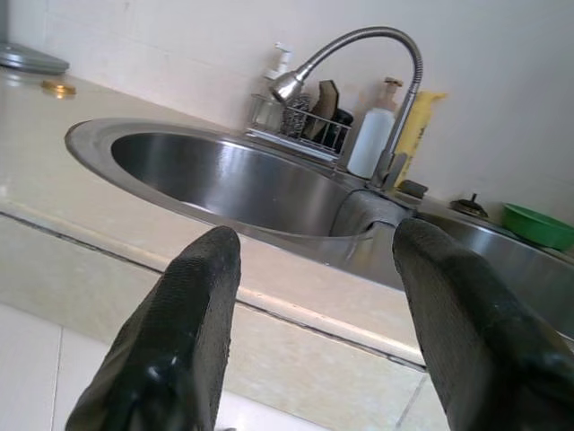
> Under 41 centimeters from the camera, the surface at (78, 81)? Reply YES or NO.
NO
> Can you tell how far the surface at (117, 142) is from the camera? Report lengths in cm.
That's 48.3 centimeters.
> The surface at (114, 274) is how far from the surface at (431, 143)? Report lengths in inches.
Around 26.5 inches, point to point.
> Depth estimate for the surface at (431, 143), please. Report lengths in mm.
Approximately 737 millimeters.
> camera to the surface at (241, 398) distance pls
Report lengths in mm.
Roughly 252 millimeters.
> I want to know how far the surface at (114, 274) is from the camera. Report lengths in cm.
I'd say 23.1 centimeters.
